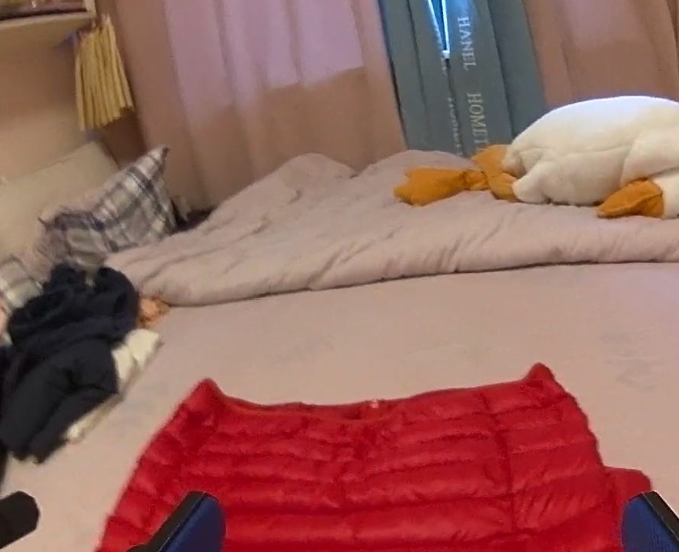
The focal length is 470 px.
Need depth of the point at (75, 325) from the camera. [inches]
It's 32.0 in away.
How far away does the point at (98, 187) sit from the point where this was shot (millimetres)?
The depth is 1343 mm.
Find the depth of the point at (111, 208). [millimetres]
I'd estimate 1300 mm.
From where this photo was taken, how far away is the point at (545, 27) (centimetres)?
Looks like 119.4 cm.
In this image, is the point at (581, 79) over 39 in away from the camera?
yes
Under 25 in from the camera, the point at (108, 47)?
no
